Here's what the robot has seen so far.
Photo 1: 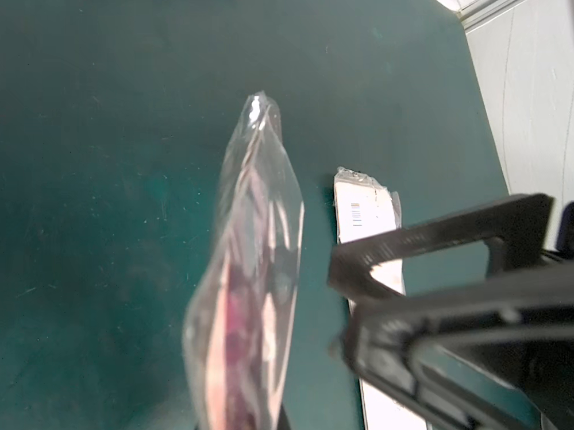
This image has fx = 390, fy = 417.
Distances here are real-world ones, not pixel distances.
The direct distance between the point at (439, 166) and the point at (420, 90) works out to 96 mm.
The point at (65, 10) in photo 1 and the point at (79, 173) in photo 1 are 91 mm apart.
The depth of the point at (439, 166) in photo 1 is 497 mm.
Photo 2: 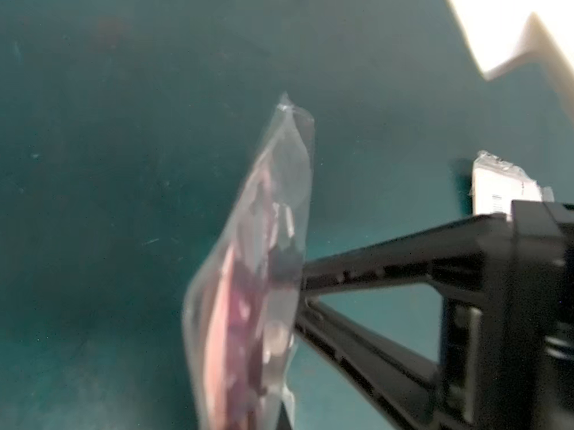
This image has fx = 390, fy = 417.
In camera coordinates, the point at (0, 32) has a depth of 148 mm.
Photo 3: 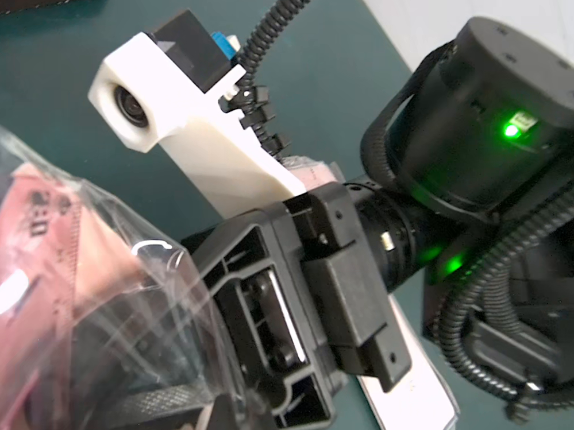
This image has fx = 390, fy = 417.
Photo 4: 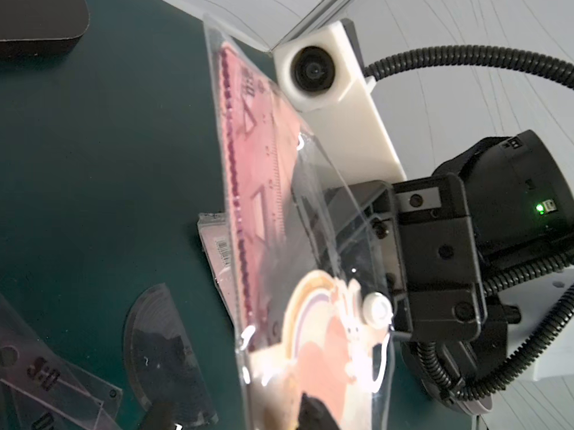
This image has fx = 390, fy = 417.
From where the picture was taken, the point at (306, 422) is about 88 mm away.
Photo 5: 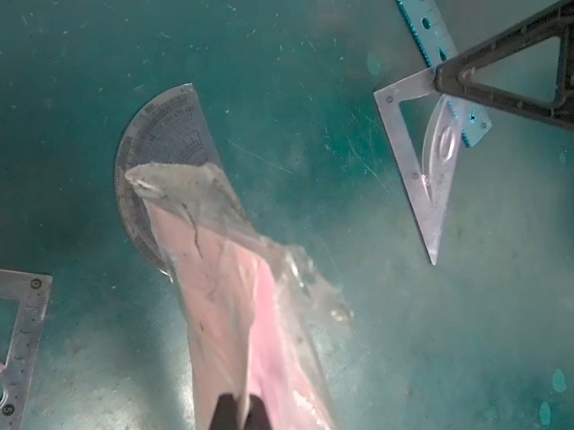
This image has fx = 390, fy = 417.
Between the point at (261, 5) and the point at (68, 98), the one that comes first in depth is the point at (68, 98).
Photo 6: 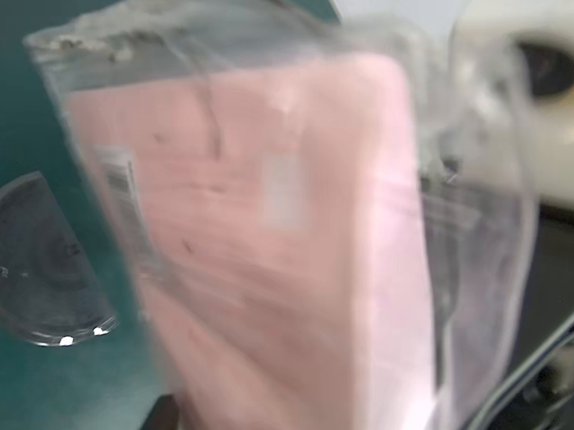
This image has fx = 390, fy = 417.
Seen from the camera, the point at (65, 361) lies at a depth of 198 mm.
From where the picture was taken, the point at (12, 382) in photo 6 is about 178 mm away.
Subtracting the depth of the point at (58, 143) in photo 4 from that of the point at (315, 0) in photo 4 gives 451 mm.
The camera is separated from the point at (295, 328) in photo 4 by 100 mm.
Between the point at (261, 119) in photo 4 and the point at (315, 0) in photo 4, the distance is 699 mm.
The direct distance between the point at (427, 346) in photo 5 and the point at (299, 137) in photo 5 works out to 154 mm.
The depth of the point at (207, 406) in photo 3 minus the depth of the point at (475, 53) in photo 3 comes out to -38 mm.
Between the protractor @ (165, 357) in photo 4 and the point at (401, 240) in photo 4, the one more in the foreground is the point at (401, 240) in photo 4.
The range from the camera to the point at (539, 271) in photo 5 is 333 mm.
